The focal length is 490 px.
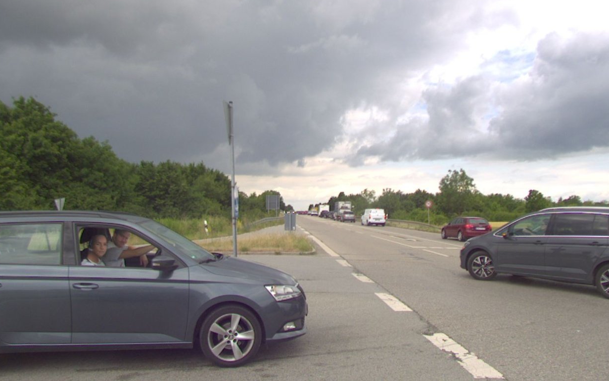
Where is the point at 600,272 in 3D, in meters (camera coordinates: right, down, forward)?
(5.38, 1.45, 9.02)

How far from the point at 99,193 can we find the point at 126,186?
10.4 ft

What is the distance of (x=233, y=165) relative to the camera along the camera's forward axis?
8.81 m

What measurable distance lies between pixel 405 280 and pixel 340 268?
2.46 m

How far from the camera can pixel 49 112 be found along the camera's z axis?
120 feet

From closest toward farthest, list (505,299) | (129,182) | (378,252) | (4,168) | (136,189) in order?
(505,299)
(378,252)
(4,168)
(129,182)
(136,189)

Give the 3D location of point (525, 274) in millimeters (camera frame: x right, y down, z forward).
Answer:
(4613, 1711, 10352)

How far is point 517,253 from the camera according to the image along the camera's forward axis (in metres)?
10.4

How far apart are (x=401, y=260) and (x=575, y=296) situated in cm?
671

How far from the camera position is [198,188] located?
1861 inches

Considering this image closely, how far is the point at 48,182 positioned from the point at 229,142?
30.1 m

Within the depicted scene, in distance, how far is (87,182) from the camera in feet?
119

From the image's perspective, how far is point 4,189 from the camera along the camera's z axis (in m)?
31.1

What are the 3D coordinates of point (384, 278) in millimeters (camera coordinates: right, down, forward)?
(1787, 1924, 11010)

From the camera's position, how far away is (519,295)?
29.6 ft

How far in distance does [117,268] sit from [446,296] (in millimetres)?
5845

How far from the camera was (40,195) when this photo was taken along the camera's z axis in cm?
3389

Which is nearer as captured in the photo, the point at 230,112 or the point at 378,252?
the point at 230,112

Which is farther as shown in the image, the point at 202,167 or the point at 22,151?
the point at 202,167

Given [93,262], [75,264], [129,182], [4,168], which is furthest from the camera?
[129,182]

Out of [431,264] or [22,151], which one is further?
[22,151]

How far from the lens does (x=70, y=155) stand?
35.9 meters

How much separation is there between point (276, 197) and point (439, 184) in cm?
2771
